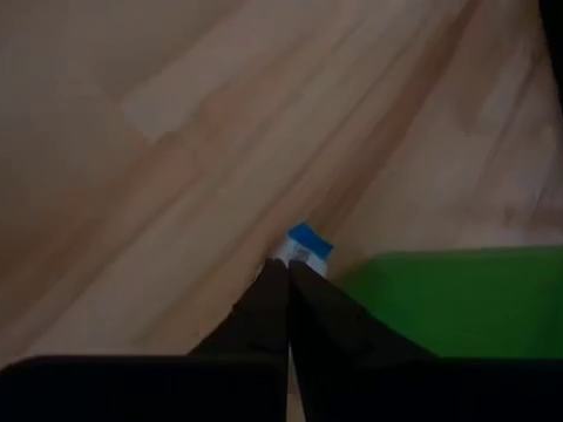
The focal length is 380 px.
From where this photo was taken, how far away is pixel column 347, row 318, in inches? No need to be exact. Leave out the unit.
3

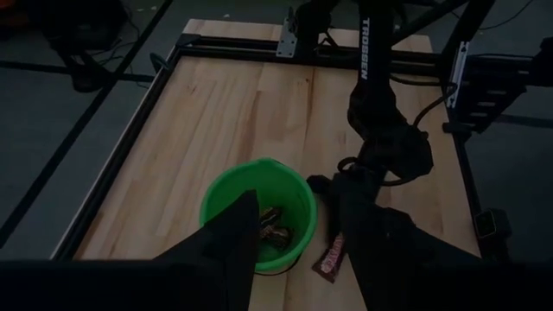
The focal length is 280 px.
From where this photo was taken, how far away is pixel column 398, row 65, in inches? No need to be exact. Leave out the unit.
30

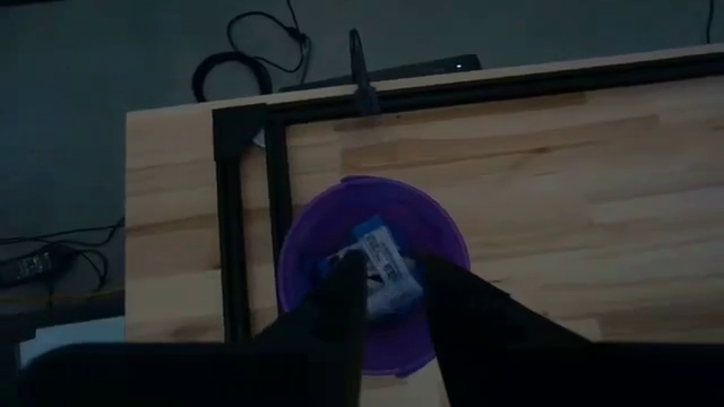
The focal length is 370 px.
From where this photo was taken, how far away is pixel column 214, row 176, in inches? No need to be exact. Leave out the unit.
16

